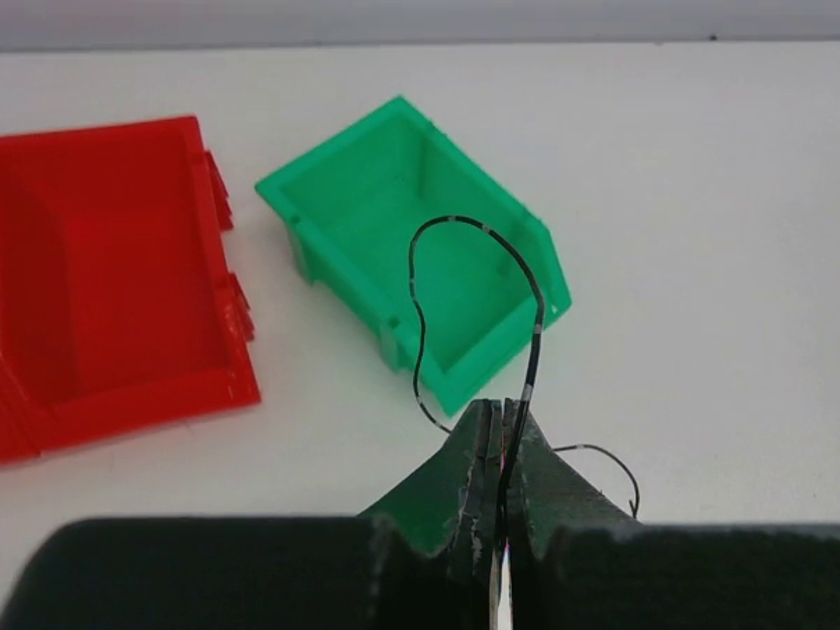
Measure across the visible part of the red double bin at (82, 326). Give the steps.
Real size ≈ 18.1 cm
Edges: (40, 134), (88, 439)
Size in pixels = √((88 − 40)² + (439 − 134)²) = 309 px
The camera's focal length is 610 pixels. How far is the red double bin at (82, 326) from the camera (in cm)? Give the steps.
Depth = focal length × real size ÷ size in pixels = 610 × 18.1 ÷ 309 = 35.7 cm
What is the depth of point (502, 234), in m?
0.41
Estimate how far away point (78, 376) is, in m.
0.37
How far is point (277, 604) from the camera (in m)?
0.03
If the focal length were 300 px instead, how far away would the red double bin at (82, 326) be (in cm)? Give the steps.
Depth = focal length × real size ÷ size in pixels = 300 × 18.1 ÷ 309 = 17.6 cm
